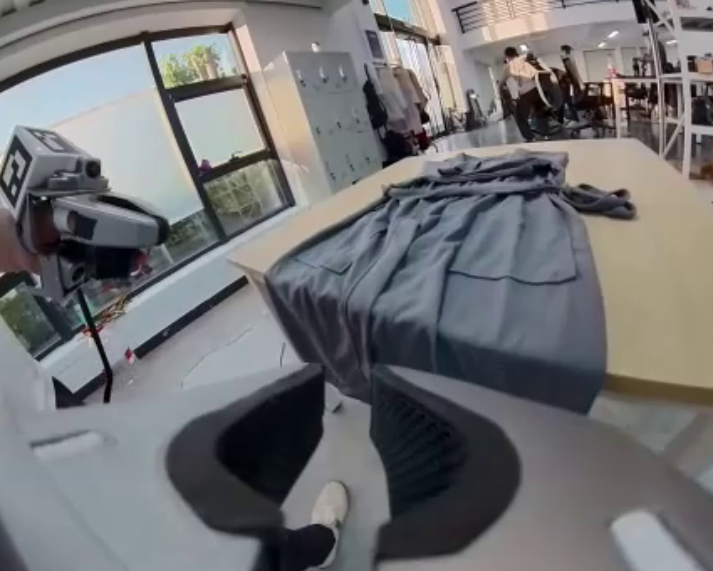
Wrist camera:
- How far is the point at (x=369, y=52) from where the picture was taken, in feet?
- Around 9.0 ft.
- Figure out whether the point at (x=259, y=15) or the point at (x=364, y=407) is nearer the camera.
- The point at (x=364, y=407).
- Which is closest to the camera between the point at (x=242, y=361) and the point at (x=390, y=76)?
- The point at (x=242, y=361).
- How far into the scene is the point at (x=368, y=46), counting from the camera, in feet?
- Around 8.9 ft.
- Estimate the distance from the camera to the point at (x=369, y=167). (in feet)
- Around 8.5 ft.
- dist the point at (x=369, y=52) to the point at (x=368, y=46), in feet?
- Around 0.4 ft.
